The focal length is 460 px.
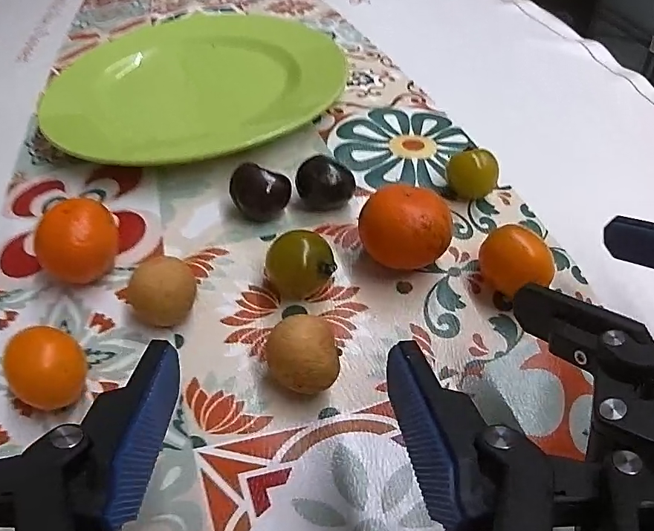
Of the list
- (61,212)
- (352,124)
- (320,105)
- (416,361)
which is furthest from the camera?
(352,124)

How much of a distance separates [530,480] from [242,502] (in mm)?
103

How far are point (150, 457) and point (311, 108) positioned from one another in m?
0.211

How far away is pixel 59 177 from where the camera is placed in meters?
0.239

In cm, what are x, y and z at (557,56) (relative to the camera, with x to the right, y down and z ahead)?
(24.5, -20.9, 39.5)

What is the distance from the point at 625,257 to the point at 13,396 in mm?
263

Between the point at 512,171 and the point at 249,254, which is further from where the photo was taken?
the point at 512,171

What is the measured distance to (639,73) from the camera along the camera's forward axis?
1.109 meters

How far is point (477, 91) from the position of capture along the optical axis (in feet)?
1.054

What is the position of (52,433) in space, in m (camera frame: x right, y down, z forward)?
(-0.052, 0.034, 0.073)

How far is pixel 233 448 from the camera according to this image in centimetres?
14.8

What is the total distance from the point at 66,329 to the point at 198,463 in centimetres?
8.5

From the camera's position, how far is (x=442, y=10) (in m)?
0.453

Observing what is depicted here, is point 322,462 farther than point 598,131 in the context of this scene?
No

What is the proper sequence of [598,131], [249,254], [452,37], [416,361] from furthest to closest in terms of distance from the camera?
[452,37] > [598,131] > [249,254] > [416,361]

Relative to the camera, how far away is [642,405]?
0.276 ft

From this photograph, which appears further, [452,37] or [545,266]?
[452,37]

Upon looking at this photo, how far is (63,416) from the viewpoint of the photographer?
0.487ft

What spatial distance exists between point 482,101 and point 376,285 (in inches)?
7.71

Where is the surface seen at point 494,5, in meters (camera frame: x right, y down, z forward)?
(0.225, -0.327, 0.491)

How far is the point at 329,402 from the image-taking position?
0.536 ft

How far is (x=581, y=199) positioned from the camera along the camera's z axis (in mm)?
245

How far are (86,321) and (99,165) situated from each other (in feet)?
0.372
